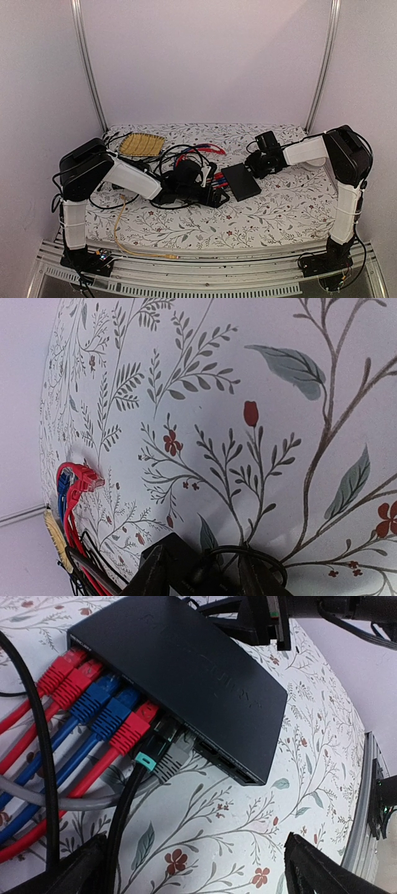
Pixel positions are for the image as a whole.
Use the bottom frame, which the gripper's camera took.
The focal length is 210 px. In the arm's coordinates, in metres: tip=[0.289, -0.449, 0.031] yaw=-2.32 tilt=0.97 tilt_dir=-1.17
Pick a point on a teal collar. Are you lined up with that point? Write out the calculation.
Teal collar: at (145, 761)
Going straight down, the gripper lands at: (174, 845)
Gap right in the picture: about -0.025 m
Gap up in the picture: about 0.044 m
Picture right, in the arm's axes = (cos(yaw), sin(yaw)) = (cos(-2.32), sin(-2.32)) = (-0.681, -0.732)
Picture up, in the arm's axes = (-sin(yaw), cos(yaw)) = (0.732, -0.681)
Move = gap right * picture right + gap up * picture up = -0.025 * (-0.681, -0.732) + 0.044 * (0.732, -0.681) = (0.049, -0.012) m
New position = tip + move = (0.289, -0.449) + (0.049, -0.012) = (0.338, -0.461) m
Length of the move = sqrt(0.049^2 + (-0.012)^2) = 0.050 m
Lined up (within 0.02 m)? 0.050 >= 0.02, so no
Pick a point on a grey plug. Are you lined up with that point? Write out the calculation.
Grey plug: at (174, 758)
Going straight down, the gripper lands at: (174, 845)
Gap right in the picture: about -0.008 m
Gap up in the picture: about 0.048 m
Picture right, in the arm's axes = (cos(yaw), sin(yaw)) = (cos(-2.32), sin(-2.32)) = (-0.681, -0.732)
Picture up, in the arm's axes = (-sin(yaw), cos(yaw)) = (0.732, -0.681)
Move = gap right * picture right + gap up * picture up = -0.008 * (-0.681, -0.732) + 0.048 * (0.732, -0.681) = (0.041, -0.027) m
New position = tip + move = (0.289, -0.449) + (0.041, -0.027) = (0.330, -0.476) m
Length of the move = sqrt(0.041^2 + (-0.027)^2) = 0.049 m
Lined up (within 0.02 m)? 0.049 >= 0.02, so no
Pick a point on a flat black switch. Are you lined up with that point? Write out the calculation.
Flat black switch: at (185, 663)
Going straight down, the gripper lands at: (174, 845)
Gap right in the picture: about -0.010 m, ignoring height (the point only appears right of the landing spot because of the viewpoint)
Gap up in the picture: about 0.107 m
Picture right, in the arm's axes = (cos(yaw), sin(yaw)) = (cos(-2.32), sin(-2.32)) = (-0.681, -0.732)
Picture up, in the arm's axes = (-sin(yaw), cos(yaw)) = (0.732, -0.681)
Move = gap right * picture right + gap up * picture up = -0.010 * (-0.681, -0.732) + 0.107 * (0.732, -0.681) = (0.085, -0.066) m
New position = tip + move = (0.289, -0.449) + (0.085, -0.066) = (0.374, -0.515) m
Length of the move = sqrt(0.085^2 + (-0.066)^2) = 0.108 m
Lined up (within 0.02 m)? 0.108 >= 0.02, so no
